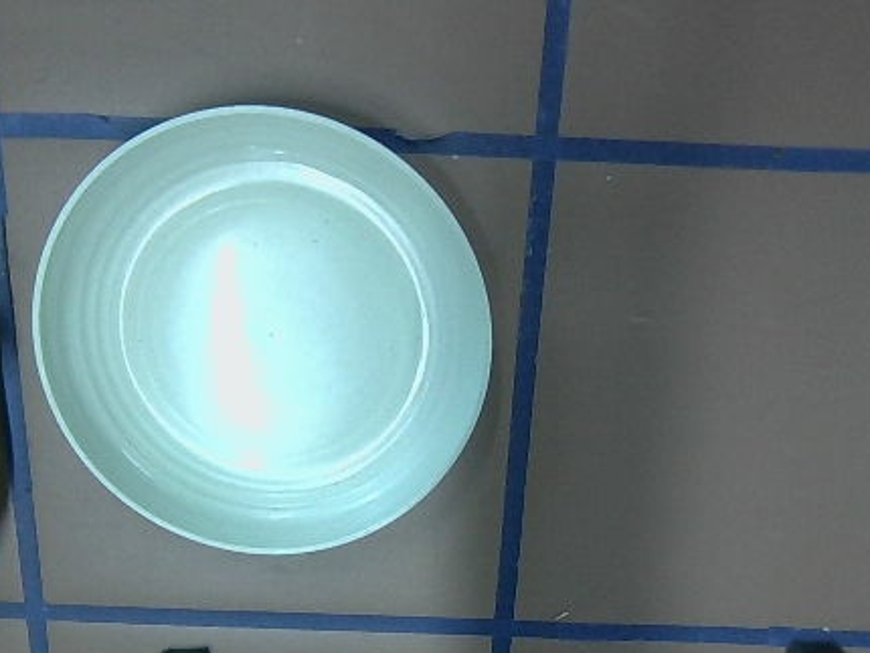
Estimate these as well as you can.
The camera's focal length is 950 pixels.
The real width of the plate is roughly 7.7 inches.
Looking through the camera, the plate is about 16.6 inches away.
